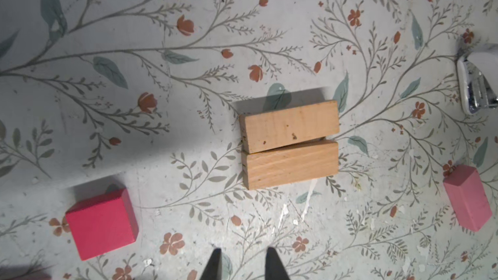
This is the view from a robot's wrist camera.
Query: Along its longest axis, how long is the magenta block @ [463, 184]?
Result: The longest visible dimension of the magenta block @ [463, 184] is 6.6 cm.
